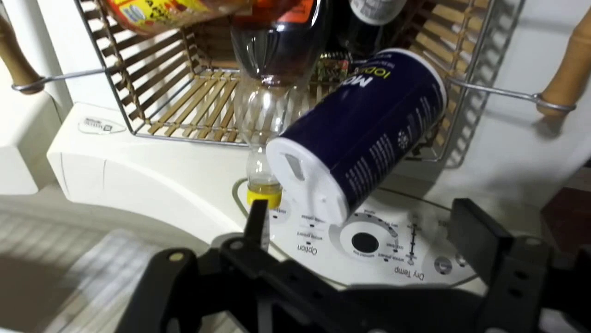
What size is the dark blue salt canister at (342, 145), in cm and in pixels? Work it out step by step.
True size ≈ 16.0 cm
Endpoints: (291, 197), (426, 61)
Size in the image = √((426 − 291)² + (197 − 61)²) = 192 px
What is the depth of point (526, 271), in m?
0.093
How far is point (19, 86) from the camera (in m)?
0.295
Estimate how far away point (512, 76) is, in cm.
34.9
